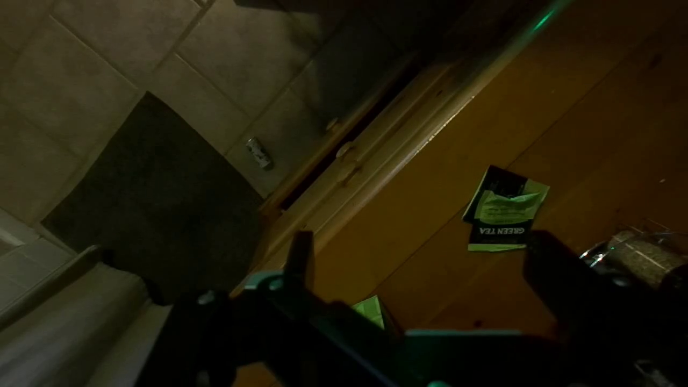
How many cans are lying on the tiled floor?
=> There is one can on the floor.
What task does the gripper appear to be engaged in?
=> It appears to be handling or picking up tea sachets on a countertop.
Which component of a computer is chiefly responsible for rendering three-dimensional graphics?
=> The graphics processing unit (GPU).
Distance from the green sachets at (505, 215) to the spot at (309, 22)? Reply in plain English.
=> About 909 mm.
The green sachets at (505, 215) are how far from the camera? Reply in plain English.
=> It's roughly 428 mm from the lens.
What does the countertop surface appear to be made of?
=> The countertop appears to be made of wood.
